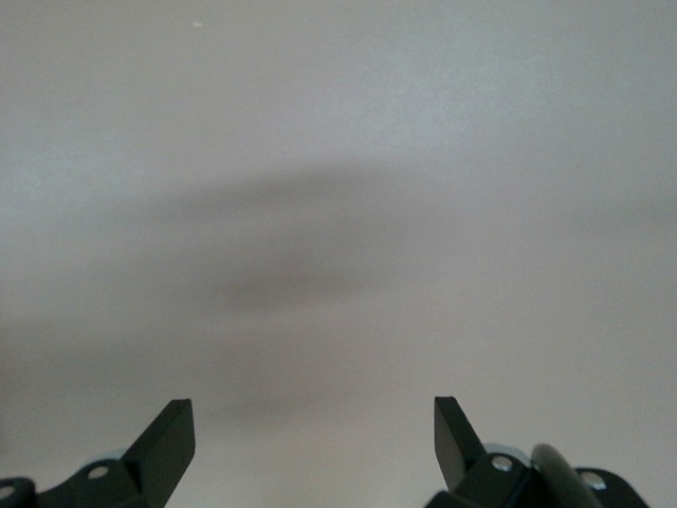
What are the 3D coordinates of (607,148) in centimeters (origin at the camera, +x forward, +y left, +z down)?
(40.9, -26.9, -10.8)

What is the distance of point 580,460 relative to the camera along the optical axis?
502 mm

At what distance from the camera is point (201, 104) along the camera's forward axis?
408mm

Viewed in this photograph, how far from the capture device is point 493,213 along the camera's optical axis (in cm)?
42.8

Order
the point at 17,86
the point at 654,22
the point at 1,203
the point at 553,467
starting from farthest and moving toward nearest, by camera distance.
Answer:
the point at 1,203
the point at 17,86
the point at 654,22
the point at 553,467

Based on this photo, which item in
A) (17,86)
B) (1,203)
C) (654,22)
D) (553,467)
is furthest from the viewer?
(1,203)

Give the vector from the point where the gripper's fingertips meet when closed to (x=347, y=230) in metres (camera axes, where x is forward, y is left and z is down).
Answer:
(0.272, -0.018, -0.087)

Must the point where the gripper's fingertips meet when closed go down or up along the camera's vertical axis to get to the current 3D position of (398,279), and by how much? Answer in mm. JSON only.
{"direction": "up", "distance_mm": 33}

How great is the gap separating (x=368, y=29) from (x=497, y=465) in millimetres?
391

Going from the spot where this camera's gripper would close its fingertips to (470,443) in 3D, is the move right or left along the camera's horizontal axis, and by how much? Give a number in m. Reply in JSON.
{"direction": "right", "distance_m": 0.047}

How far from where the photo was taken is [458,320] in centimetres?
45.9

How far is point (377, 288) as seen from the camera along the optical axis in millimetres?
452

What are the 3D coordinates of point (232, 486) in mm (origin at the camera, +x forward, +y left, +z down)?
(524, 141, 298)

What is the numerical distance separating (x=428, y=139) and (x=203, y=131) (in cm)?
22.8

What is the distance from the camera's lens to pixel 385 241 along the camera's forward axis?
0.44m

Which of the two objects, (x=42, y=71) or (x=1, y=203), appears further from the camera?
(x=1, y=203)

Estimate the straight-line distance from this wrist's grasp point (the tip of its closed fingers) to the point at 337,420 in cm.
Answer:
36.0

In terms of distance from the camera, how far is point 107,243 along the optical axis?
1.462 feet

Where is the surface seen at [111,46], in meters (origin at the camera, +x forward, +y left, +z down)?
(0.396, 0.224, -0.205)

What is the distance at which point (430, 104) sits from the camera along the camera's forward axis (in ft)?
1.32

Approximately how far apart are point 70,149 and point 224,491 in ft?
1.47

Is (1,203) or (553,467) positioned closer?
(553,467)

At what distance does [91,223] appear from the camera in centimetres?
44.0

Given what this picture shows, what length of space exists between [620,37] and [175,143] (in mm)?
444

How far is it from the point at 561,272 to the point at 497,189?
0.12 metres

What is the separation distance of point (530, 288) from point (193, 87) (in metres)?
0.41
